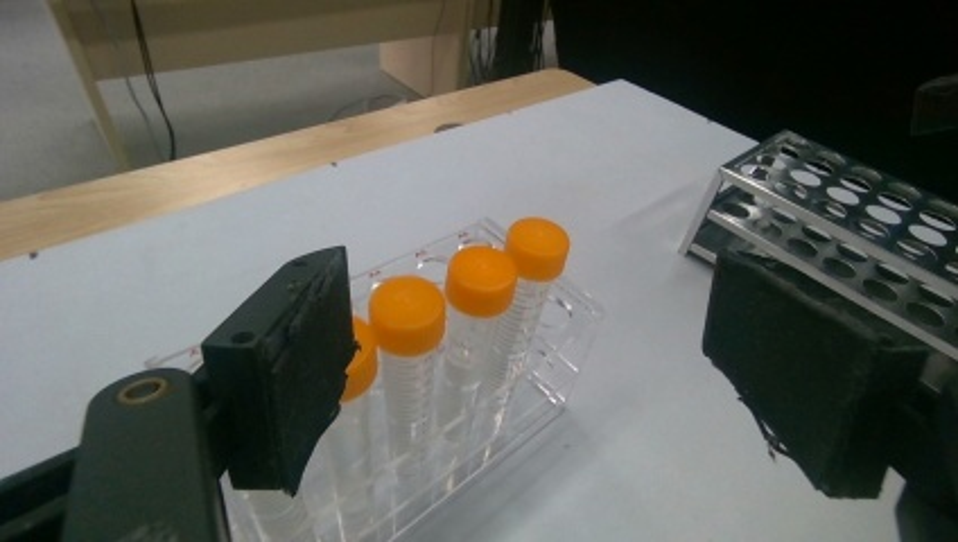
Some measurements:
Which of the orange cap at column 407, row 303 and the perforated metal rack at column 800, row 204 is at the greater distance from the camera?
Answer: That's the perforated metal rack.
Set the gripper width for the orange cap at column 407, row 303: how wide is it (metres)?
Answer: Around 0.019 m, I'd say.
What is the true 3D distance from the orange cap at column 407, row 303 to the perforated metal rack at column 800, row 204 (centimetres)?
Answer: Estimated: 26.6 cm.
